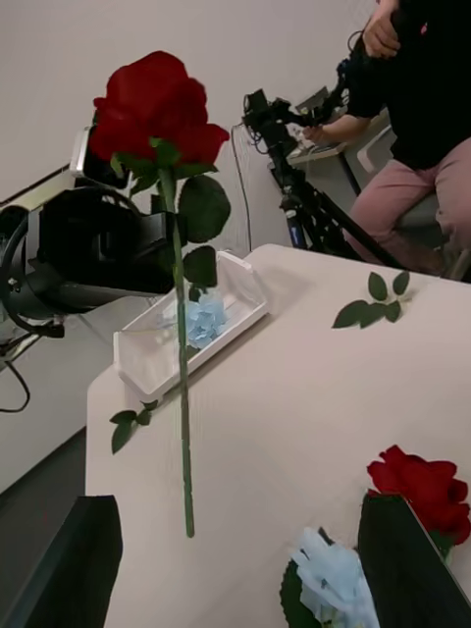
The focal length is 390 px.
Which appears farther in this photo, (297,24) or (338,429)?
(297,24)

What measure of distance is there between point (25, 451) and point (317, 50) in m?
3.211

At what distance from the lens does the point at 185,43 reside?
6.989 feet

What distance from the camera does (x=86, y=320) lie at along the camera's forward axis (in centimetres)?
245.9

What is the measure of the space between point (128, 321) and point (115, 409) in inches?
65.82

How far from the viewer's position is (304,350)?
0.687m

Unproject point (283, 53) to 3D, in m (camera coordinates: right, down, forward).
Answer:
(0.320, -1.596, 2.324)

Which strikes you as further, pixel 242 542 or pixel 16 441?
pixel 16 441

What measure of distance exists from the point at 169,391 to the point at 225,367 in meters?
0.151

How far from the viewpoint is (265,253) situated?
1185mm

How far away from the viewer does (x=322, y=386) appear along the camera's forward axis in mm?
593

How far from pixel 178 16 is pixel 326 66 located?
0.960 metres

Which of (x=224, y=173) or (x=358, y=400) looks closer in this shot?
(x=358, y=400)

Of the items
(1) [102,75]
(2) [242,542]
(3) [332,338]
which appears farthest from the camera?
(1) [102,75]

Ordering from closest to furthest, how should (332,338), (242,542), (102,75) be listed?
(242,542)
(332,338)
(102,75)

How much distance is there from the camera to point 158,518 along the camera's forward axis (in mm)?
575

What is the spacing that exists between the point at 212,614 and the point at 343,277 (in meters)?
0.619

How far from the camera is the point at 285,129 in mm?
1036

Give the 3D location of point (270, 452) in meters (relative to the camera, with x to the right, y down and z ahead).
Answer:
(0.057, 0.196, 0.547)

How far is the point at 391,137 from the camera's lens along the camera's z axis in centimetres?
160.0

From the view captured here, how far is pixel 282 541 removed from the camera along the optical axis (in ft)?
1.426

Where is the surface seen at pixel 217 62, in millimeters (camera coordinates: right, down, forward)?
(-76, -1470, 2218)

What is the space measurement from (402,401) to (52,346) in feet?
7.760
